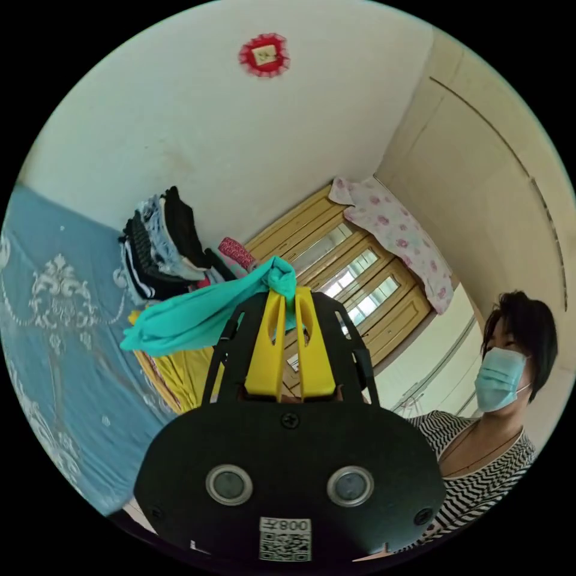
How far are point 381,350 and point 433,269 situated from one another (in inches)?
48.54

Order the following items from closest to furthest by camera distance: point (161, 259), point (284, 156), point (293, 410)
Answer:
point (293, 410)
point (161, 259)
point (284, 156)

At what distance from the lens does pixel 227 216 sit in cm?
140.3

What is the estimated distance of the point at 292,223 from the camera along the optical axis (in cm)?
198.5

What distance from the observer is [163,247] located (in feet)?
2.018

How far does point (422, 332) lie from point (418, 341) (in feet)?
0.416

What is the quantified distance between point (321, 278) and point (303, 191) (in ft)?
3.642

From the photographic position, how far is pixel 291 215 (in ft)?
6.567

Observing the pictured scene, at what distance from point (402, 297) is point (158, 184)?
8.403ft

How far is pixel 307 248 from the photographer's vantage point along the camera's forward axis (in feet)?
6.374

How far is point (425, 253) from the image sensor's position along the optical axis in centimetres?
170.8

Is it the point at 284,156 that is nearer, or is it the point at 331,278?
the point at 284,156

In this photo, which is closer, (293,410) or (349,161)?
(293,410)

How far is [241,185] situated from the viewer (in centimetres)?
119.3

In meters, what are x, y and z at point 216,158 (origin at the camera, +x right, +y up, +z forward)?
(-0.485, 0.875, 0.828)

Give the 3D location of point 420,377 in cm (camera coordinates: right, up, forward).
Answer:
(176.4, -115.2, 169.8)

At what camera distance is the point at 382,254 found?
190.9cm

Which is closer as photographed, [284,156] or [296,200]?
[284,156]

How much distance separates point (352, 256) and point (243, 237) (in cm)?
132.9

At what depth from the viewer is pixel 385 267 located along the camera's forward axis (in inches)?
74.69

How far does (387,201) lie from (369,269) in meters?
1.052

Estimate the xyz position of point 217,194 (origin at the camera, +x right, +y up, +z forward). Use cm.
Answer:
(-57.3, 75.9, 111.1)

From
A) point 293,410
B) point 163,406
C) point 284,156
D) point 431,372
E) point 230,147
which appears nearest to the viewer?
point 293,410
